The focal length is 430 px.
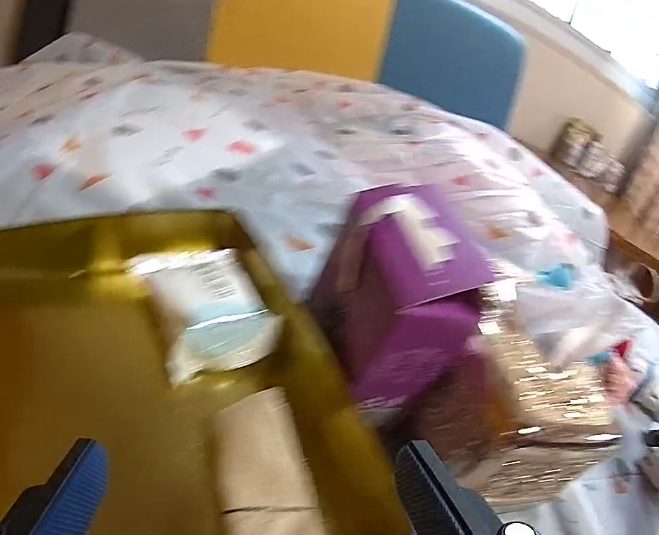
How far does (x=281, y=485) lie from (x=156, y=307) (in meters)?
0.15

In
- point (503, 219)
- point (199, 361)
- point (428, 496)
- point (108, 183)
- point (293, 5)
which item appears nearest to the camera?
point (428, 496)

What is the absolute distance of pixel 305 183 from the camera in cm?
55.4

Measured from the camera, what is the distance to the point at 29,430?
0.19 m

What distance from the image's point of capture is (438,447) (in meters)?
0.24

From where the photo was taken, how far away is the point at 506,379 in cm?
21.9

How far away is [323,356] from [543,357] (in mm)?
138

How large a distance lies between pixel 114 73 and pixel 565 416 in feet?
2.80

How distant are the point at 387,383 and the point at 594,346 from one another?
0.14 meters

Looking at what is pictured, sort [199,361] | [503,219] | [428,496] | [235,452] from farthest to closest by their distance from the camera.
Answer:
1. [503,219]
2. [199,361]
3. [235,452]
4. [428,496]

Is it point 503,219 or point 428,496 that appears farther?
point 503,219

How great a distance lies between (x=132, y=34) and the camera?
83.2 centimetres

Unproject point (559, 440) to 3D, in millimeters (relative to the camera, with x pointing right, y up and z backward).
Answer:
(134, -89, -204)

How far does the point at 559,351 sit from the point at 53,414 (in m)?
0.32

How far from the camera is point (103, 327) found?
27.0cm

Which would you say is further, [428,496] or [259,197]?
[259,197]

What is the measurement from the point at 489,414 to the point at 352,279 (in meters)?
0.11

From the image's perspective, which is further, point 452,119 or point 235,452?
point 452,119

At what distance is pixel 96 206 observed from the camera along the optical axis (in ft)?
1.21

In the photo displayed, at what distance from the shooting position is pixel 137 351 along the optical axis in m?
0.26

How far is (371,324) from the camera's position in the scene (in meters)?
0.23

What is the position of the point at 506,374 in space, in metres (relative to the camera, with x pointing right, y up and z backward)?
(0.101, -0.055, -0.221)

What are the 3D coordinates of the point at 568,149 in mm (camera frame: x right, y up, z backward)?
(862, 437, -1326)
